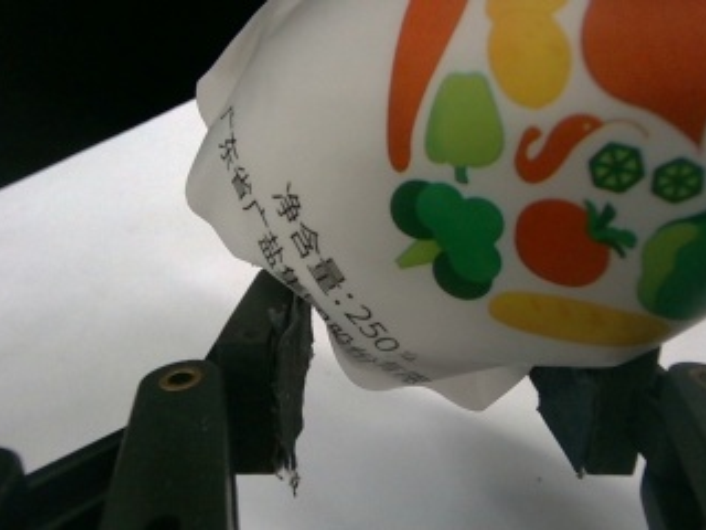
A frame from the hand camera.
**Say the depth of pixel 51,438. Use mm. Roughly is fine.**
174 millimeters

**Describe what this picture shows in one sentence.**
A white package printed with colorful vegetables and Chinese text is seen close up above a white surface, with dark gripper jaws at the bottom of the view.

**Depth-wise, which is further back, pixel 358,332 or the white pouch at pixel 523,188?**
Pixel 358,332

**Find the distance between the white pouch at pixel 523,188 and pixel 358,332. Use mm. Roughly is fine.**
34 millimeters

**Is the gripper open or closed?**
Open

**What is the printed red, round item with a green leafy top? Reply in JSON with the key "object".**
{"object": "tomato"}

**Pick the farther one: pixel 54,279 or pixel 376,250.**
Pixel 54,279

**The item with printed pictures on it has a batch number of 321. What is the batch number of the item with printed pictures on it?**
321

